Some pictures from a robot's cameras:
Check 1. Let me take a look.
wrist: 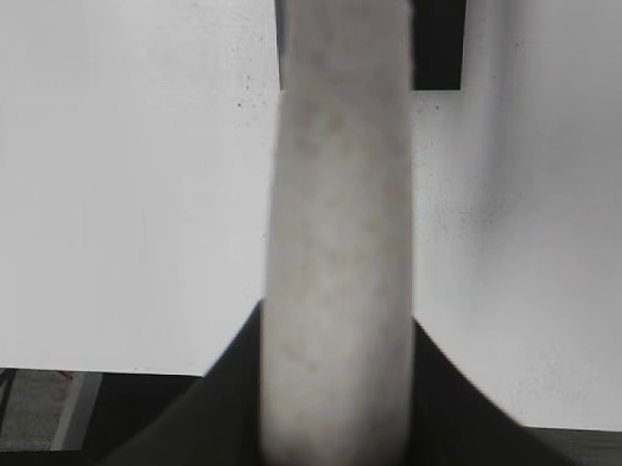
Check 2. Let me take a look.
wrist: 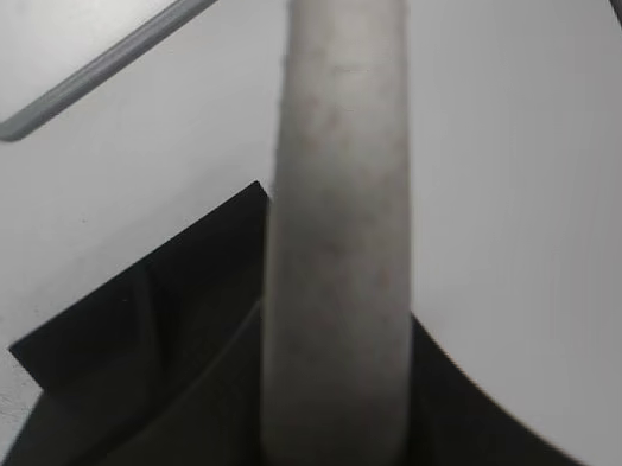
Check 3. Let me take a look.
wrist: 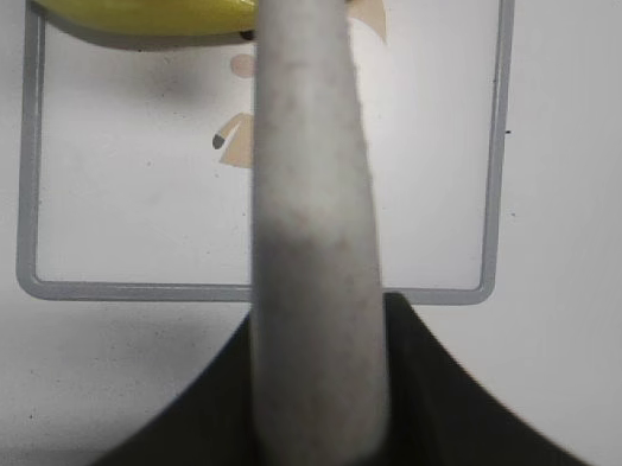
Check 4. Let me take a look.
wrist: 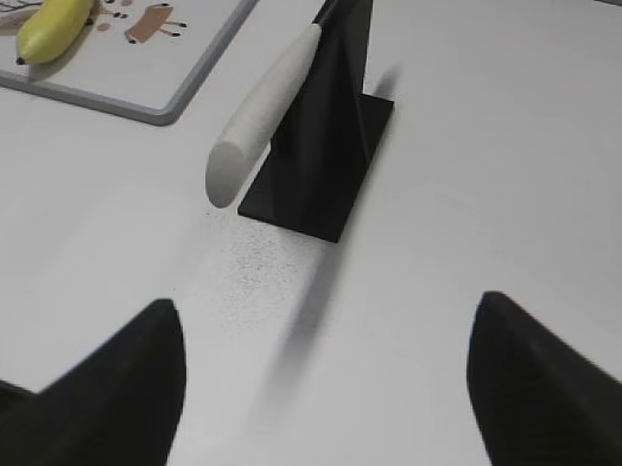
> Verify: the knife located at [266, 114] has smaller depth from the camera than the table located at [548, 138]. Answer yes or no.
Yes.
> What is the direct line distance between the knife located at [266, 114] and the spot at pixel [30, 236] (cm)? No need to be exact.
23
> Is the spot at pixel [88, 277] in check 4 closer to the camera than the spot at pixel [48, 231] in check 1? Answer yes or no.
No.
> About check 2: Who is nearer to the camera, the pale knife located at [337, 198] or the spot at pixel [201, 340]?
pale knife located at [337, 198]
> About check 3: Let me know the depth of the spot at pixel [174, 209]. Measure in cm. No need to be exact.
27
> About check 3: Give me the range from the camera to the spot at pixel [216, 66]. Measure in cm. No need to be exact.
27
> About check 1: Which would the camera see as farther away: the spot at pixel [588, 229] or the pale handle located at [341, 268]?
spot at pixel [588, 229]
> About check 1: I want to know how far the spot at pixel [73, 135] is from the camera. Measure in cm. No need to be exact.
28
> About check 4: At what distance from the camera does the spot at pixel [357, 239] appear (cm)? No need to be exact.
41
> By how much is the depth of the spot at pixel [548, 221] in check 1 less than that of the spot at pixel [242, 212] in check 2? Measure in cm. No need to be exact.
6
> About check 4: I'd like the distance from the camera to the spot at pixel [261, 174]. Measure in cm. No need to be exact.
44
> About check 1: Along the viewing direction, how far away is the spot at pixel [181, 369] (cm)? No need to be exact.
33
